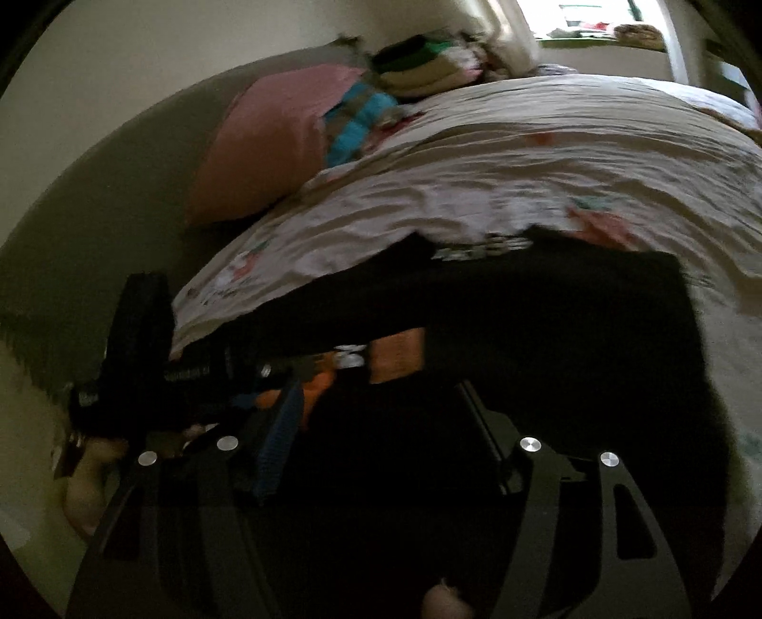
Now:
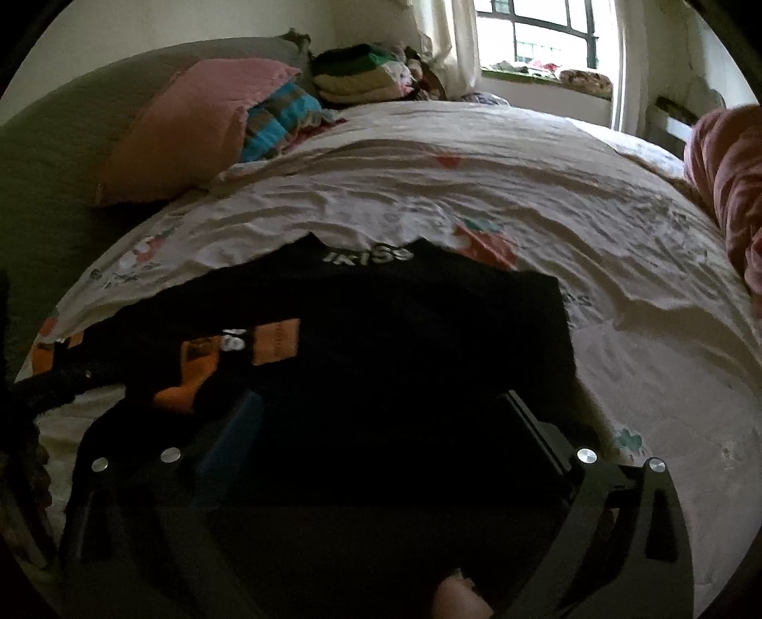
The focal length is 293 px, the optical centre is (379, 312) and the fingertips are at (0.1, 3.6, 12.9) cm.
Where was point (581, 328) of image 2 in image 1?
[706, 314]
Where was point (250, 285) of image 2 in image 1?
[360, 291]
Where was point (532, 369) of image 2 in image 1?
[668, 365]
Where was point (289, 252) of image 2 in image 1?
[396, 252]
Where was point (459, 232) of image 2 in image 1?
[572, 213]
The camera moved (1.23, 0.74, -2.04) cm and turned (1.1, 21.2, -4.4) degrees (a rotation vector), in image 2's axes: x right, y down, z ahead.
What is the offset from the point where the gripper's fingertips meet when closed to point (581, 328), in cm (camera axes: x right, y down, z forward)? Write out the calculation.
In image 1: (706, 314)
Lens distortion: too large to triangulate
Estimated depth ≈ 21.6 cm
Right of the camera ≈ 18.1 cm
Down from the camera ≈ 1.4 cm
From the fingertips = (right, down, depth) - fingertips = (18.1, 1.4, 21.6) - (0.1, 3.6, 12.9) = (18.0, -2.2, 8.7) cm
If I closed now, would that point be between the fingertips? no
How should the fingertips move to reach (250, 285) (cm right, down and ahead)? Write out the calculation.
In image 1: (360, 291)
Lens distortion: small
With the camera's turn undone = (360, 291) rotated by (-1.1, -21.2, 4.4) degrees = (245, 289)
Shift in x = 245 - 250 = -5 px, too small to triangulate
Estimated depth ≈ 29.3 cm
Right of the camera ≈ -13.9 cm
Down from the camera ≈ -2.9 cm
From the fingertips = (right, down, depth) - fingertips = (-13.9, -2.9, 29.3) - (0.1, 3.6, 12.9) = (-14.0, -6.5, 16.4) cm
If I closed now, would that point be between the fingertips? no
